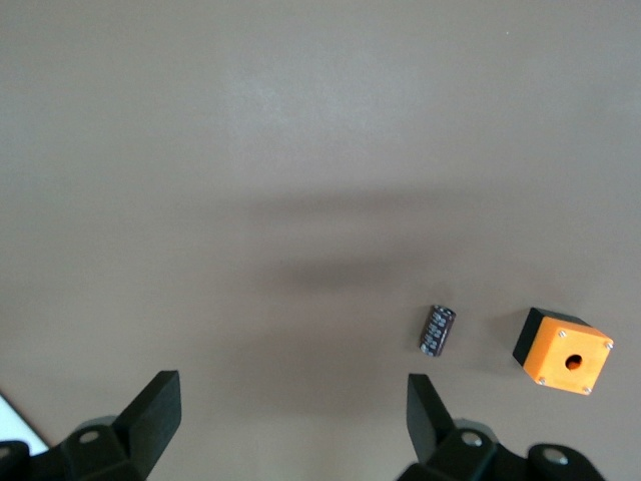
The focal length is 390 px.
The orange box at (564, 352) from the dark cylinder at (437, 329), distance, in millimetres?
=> 151 mm
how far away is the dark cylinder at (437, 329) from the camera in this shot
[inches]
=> 19.6 in
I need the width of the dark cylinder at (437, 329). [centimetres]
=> 3.2 cm
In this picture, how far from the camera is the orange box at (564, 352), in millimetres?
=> 467 mm
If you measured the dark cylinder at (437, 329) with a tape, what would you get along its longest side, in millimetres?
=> 68 mm
